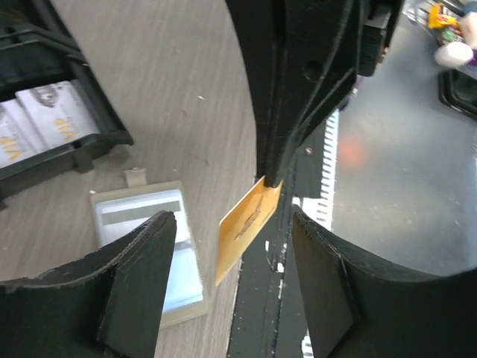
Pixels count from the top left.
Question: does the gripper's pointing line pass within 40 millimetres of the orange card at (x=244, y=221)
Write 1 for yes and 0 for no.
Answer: 1

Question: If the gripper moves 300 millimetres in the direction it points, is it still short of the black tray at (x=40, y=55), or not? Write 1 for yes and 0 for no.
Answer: 0

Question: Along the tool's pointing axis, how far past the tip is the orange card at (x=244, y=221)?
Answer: about 7 millimetres

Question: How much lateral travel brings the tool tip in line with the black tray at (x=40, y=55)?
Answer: 197 millimetres to the left

